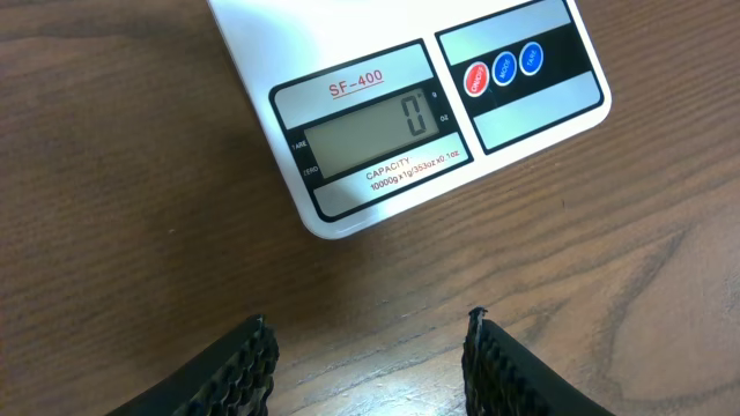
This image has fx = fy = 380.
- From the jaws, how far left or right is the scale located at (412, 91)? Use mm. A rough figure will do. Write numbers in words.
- sixteen millimetres right
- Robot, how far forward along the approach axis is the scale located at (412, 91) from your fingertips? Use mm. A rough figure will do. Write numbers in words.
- eighty-seven millimetres
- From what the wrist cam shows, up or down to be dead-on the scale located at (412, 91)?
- up
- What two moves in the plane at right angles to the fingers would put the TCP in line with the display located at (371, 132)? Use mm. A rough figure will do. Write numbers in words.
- zero millimetres right, thirty-four millimetres up
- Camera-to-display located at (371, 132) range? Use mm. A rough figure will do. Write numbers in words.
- one hundred forty-eight millimetres
